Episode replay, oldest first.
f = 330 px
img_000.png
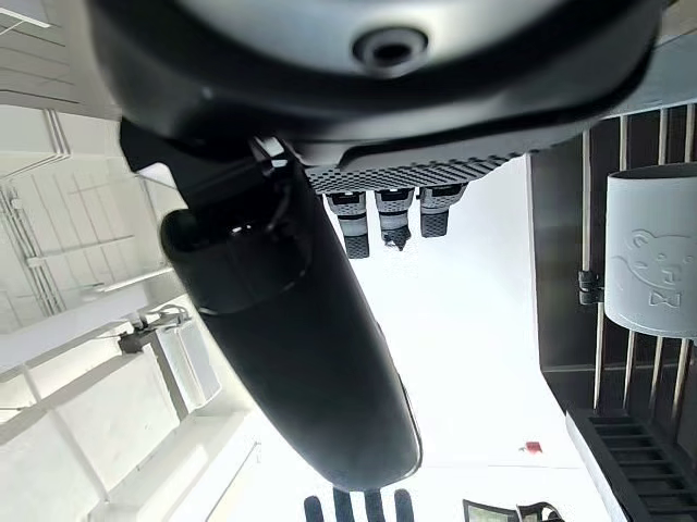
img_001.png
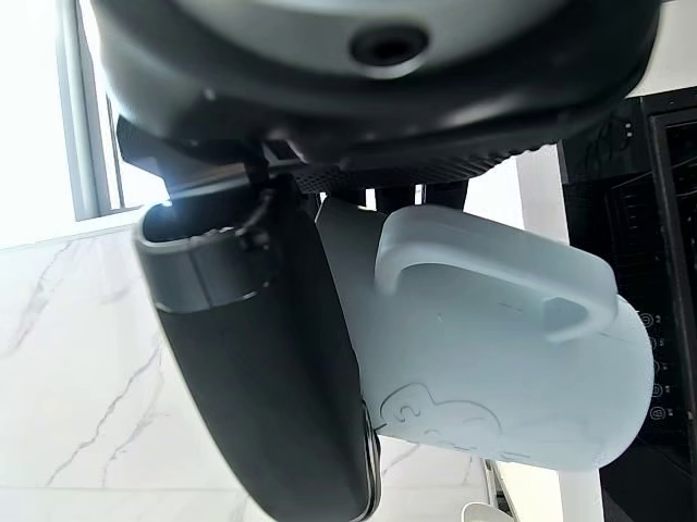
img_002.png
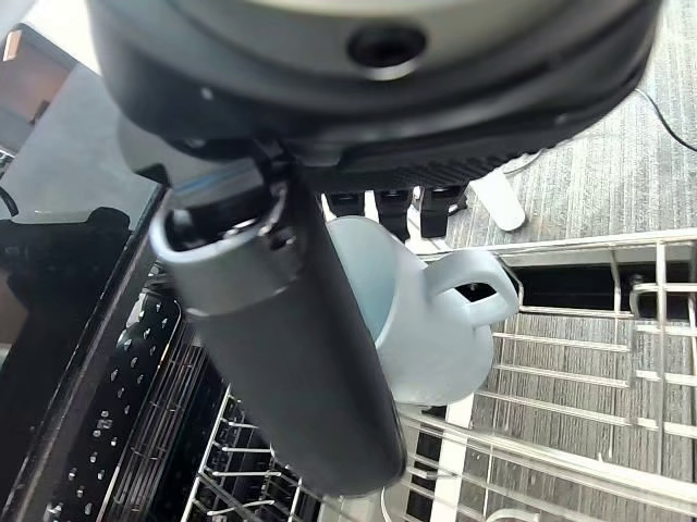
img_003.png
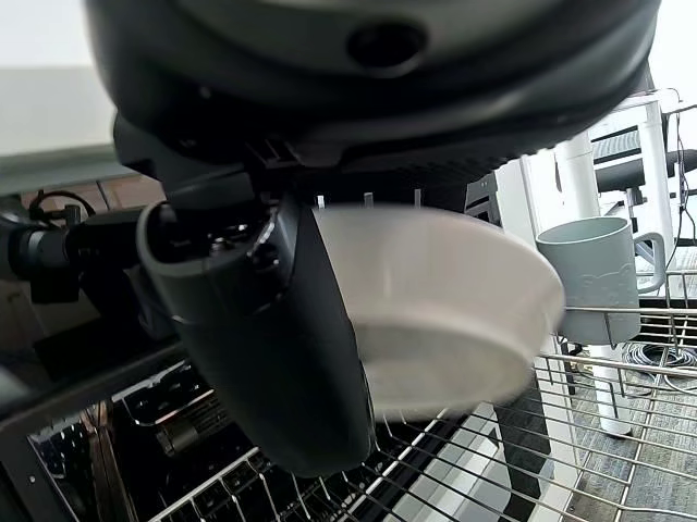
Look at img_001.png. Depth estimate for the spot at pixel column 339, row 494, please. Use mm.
Roughly 79 mm.
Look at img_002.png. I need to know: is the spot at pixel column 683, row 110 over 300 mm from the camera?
yes
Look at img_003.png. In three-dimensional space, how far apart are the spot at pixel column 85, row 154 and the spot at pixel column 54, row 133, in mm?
My estimate is 14 mm.
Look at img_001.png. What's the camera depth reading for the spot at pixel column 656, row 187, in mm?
338 mm from the camera.
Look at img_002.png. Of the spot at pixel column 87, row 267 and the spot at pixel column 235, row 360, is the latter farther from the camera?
no
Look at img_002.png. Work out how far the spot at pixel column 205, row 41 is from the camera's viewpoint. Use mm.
Roughly 44 mm from the viewpoint.
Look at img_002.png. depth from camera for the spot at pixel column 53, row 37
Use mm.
Estimated at 165 mm.
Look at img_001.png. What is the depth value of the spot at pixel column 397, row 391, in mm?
Roughly 95 mm.
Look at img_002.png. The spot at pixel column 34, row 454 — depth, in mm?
Maybe 162 mm.
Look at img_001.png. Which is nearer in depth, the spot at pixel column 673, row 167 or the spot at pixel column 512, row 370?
I'd say the spot at pixel column 512, row 370.
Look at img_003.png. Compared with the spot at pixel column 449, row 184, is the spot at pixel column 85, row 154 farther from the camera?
yes
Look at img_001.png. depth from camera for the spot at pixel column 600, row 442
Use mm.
About 105 mm.
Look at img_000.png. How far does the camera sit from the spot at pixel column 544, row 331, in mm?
Looks like 493 mm.
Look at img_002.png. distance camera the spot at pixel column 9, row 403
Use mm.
It's roughly 156 mm from the lens.
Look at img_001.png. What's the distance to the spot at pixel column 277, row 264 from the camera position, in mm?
Around 60 mm.
